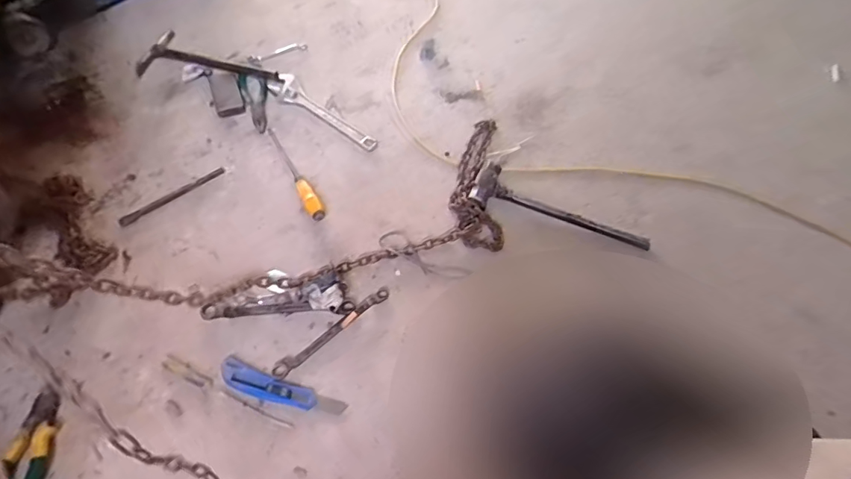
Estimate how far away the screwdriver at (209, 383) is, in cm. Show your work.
Edges: (164, 359), (290, 428)
Physical size across the line of sight ≈ 21.9 cm
Size in pixels = sqrt((290 - 164)^2 + (428 - 359)^2) = 144 px
Focal length ≈ 470 px
Depth = focal length * physical size / size in pixels = 470 * 21.9 / 144 = 71.5 cm
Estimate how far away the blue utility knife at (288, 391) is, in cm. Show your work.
Edges: (221, 364), (339, 414)
Physical size across the line of sight ≈ 19.9 cm
Size in pixels = sqrt((339 - 221)^2 + (414 - 364)^2) = 128 px
Depth = focal length * physical size / size in pixels = 470 * 19.9 / 128 = 73.1 cm
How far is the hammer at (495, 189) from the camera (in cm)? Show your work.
Edges: (481, 168), (647, 250)
Physical size across the line of sight ≈ 36.5 cm
Size in pixels = sqrt((647 - 481)^2 + (250 - 168)^2) = 185 px
Depth = focal length * physical size / size in pixels = 470 * 36.5 / 185 = 92.7 cm
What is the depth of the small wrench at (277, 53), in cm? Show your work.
Edges: (249, 63), (307, 45)
Physical size across the line of sight ≈ 14.4 cm
Size in pixels = sqrt((307 - 249)^2 + (63 - 45)^2) = 61 px
Depth = focal length * physical size / size in pixels = 470 * 14.4 / 61 = 111.0 cm
